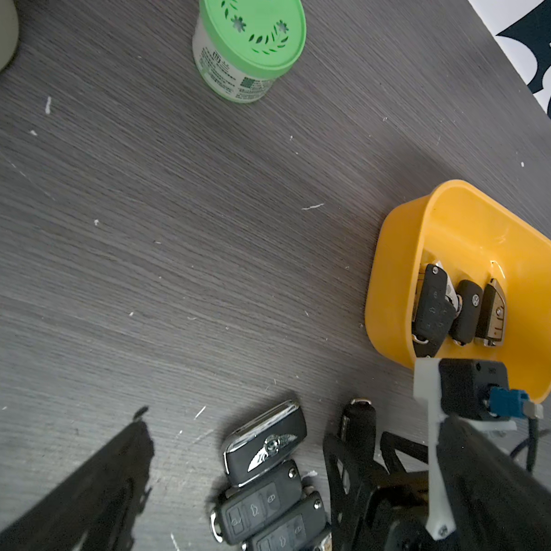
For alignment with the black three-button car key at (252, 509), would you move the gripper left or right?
left
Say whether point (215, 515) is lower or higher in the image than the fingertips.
lower
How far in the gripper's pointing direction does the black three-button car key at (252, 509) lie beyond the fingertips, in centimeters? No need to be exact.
~6 centimeters
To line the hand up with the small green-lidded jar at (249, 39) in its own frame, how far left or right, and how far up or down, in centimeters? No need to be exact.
left: 3 centimeters, up: 12 centimeters
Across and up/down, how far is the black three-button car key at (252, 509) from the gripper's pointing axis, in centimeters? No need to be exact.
left: 3 centimeters, down: 15 centimeters
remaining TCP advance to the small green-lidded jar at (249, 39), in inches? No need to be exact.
~7 inches
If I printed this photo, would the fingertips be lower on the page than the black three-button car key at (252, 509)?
no
